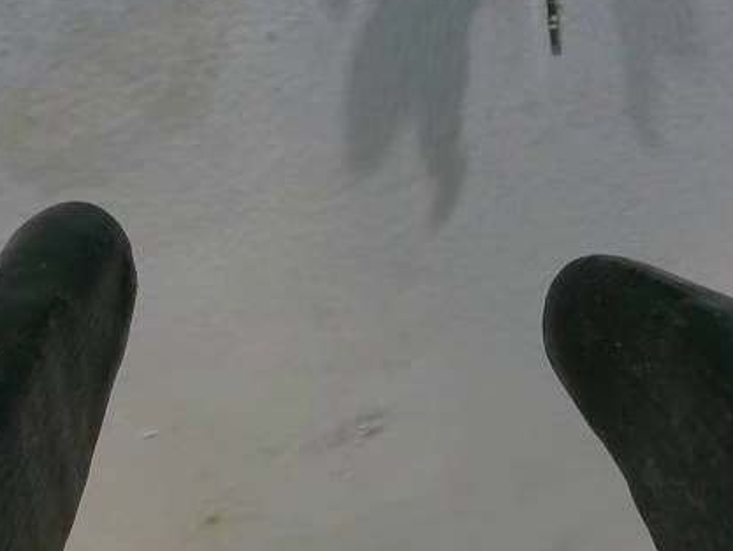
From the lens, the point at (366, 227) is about 240mm away.
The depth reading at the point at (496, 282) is 271mm.
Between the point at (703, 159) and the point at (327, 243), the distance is 136mm.
